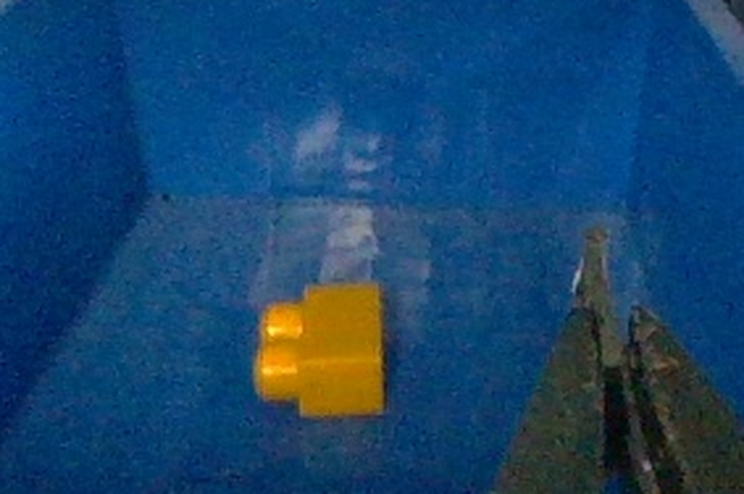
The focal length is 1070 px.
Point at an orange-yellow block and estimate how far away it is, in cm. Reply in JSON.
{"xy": [322, 345], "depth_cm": 48.6}
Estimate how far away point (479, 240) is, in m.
0.636
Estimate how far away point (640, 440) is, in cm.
8.7
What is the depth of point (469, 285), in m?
0.596
